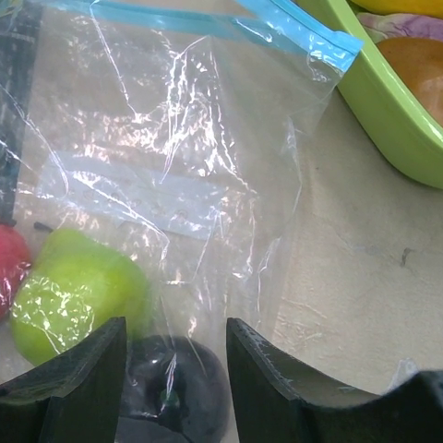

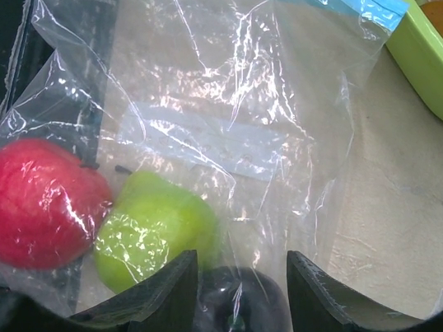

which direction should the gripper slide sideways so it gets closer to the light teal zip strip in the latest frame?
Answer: Right.
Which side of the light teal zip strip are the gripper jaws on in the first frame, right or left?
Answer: Left.
